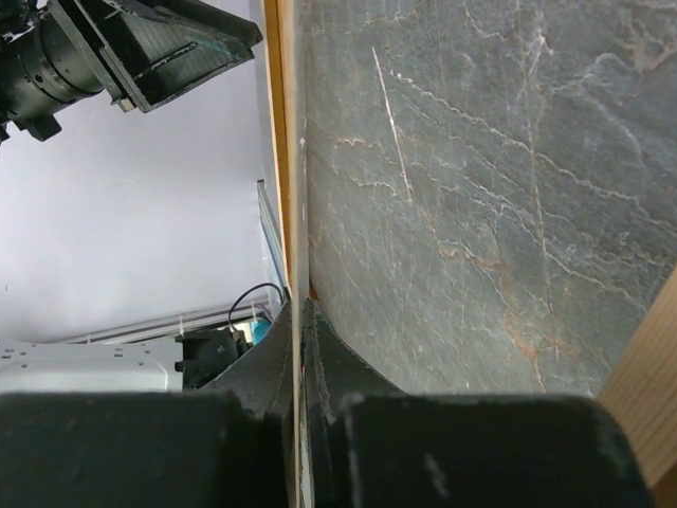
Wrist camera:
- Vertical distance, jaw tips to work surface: 5.8 centimeters.
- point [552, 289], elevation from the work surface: 0.0 centimeters.
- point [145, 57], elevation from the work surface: 10.4 centimeters.
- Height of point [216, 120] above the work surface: 4.9 centimeters.
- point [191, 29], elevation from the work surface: 7.0 centimeters.
